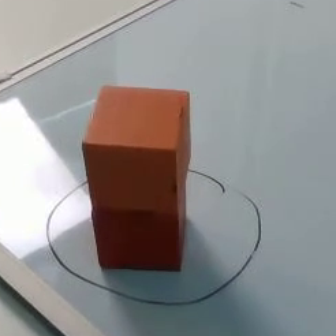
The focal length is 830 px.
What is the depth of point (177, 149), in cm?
42.9
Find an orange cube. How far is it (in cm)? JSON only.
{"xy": [138, 141], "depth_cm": 43.2}
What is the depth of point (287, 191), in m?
0.549
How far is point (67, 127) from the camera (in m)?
0.602
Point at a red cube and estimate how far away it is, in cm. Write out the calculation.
Location: (137, 238)
Opposite edges: (130, 268), (139, 88)
Size in the image = sqrt((139 - 130)^2 + (268 - 88)^2) = 180 px
Physical size ≈ 10.7 cm
Depth = focal length * physical size / size in the image = 830 * 10.7 / 180 = 49.3 cm
